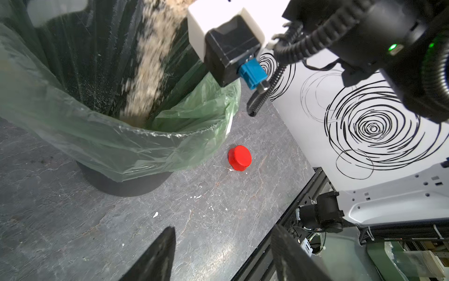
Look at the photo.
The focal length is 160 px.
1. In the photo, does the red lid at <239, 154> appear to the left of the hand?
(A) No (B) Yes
A
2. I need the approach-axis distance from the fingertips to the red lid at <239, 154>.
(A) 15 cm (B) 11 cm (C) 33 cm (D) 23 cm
C
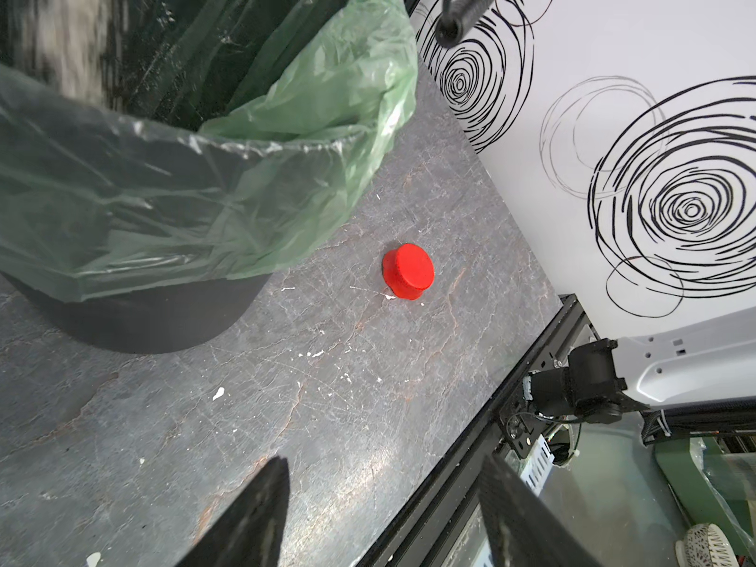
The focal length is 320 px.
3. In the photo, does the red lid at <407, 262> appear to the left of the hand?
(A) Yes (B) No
B
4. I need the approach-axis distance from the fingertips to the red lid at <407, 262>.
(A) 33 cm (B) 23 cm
A
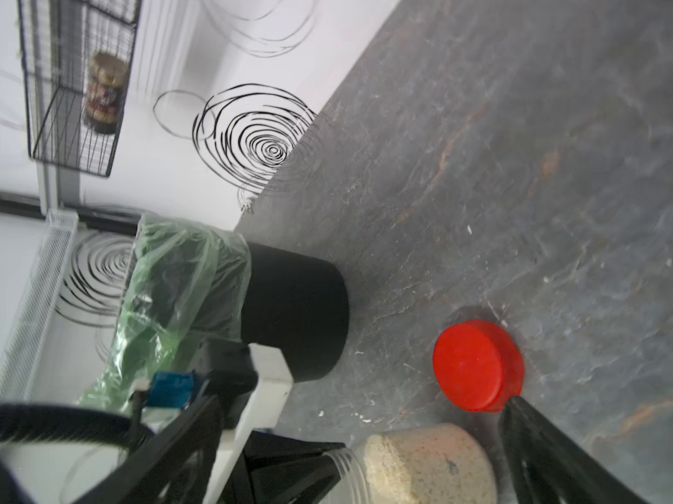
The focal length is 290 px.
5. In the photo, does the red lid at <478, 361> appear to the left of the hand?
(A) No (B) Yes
A
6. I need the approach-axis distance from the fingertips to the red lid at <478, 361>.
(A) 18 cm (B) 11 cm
B
